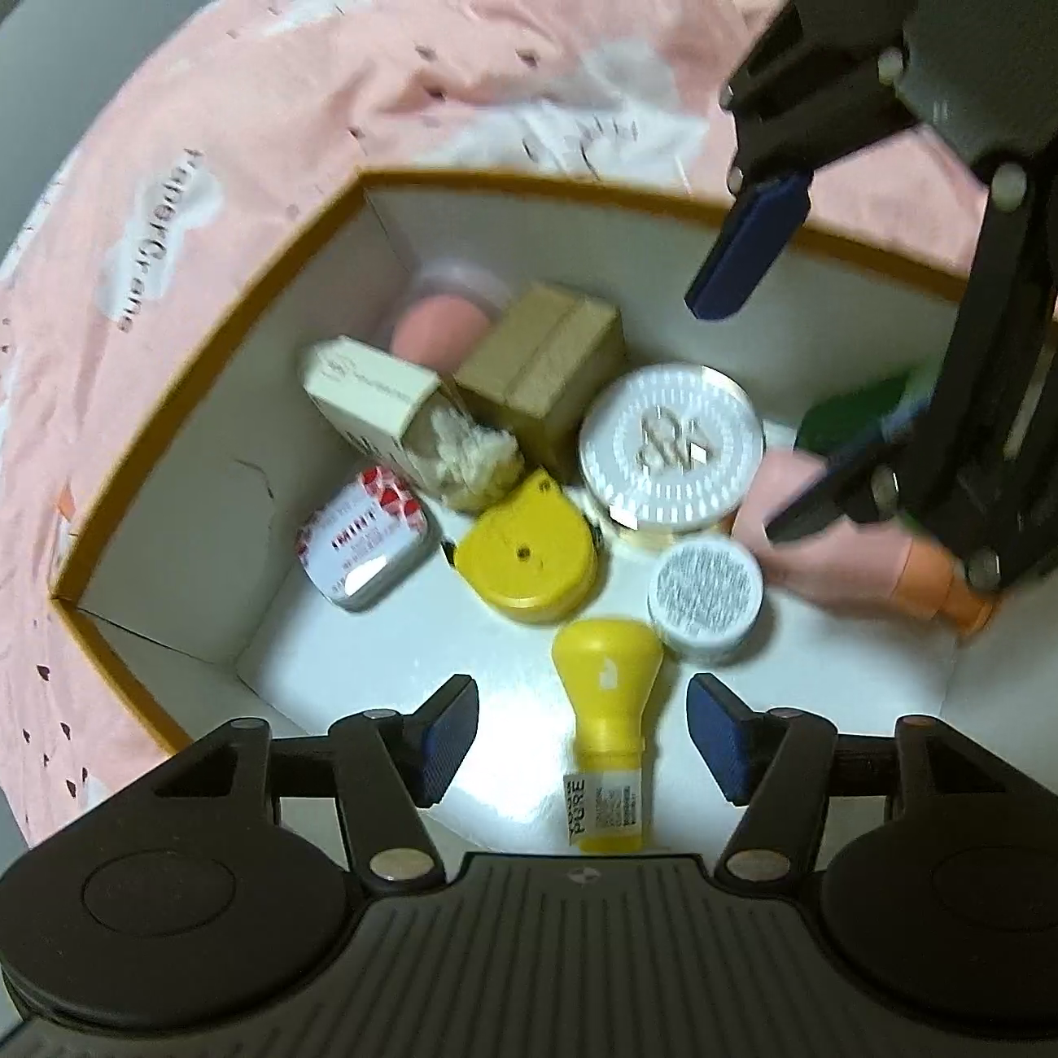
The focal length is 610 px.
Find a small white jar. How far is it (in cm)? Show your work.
Location: (705, 588)
Opposite edges: (670, 645), (740, 546)
Span in the image = √((740 − 670)² + (645 − 546)²) = 121 px
True span ≈ 4.0 cm
Depth = focal length × true span / span in the image = 610 × 4.0 / 121 = 20.2 cm
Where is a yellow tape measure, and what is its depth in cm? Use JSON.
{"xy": [526, 561], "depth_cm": 22.9}
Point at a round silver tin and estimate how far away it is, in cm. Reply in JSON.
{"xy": [673, 443], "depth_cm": 22.6}
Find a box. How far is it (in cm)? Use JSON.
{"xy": [198, 423], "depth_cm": 18.9}
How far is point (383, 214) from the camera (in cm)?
21.9
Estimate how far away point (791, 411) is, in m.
0.223
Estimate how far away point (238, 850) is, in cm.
5.5
